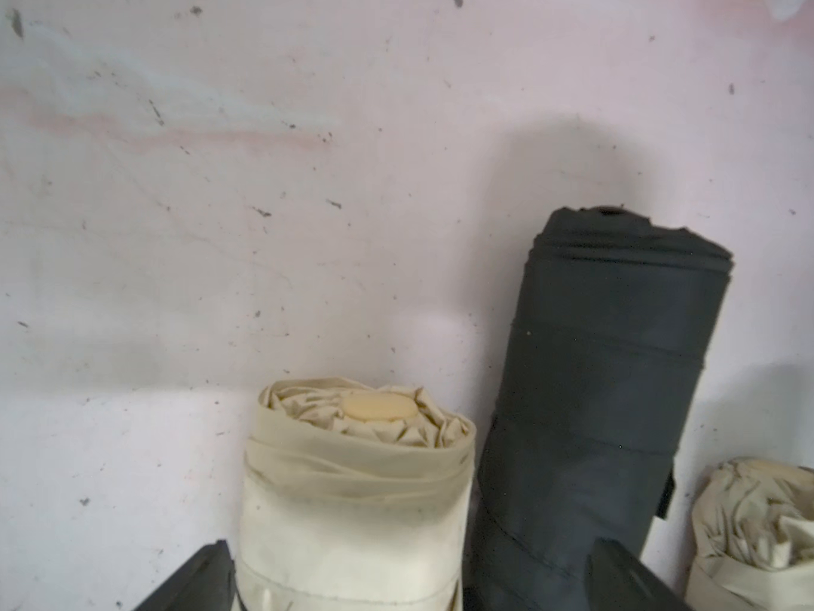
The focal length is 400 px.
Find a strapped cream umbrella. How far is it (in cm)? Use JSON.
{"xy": [354, 550], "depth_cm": 9.6}
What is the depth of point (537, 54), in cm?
13.8
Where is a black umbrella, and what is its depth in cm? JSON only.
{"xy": [601, 394], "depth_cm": 11.1}
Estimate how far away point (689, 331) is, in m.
0.11
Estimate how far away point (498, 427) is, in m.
0.12
